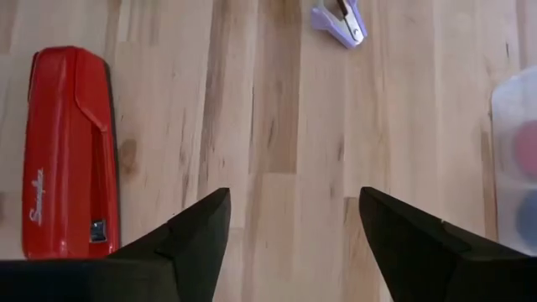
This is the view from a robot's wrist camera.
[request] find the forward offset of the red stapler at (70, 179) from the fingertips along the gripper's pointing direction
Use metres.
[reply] ~0.077 metres
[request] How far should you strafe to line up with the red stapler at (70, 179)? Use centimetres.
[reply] 15.6 centimetres left
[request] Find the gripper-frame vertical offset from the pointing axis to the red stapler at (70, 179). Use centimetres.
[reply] 3.0 centimetres down
